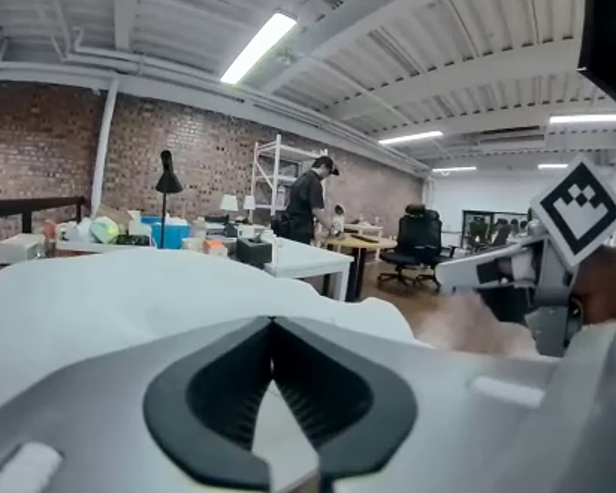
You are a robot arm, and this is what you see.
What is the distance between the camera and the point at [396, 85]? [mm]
2803mm
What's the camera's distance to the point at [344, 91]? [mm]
3182mm
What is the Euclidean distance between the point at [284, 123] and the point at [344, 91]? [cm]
113.2cm
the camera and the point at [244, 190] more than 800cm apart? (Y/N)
N
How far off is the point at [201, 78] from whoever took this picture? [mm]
2128mm
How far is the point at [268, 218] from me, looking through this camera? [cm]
350.7cm
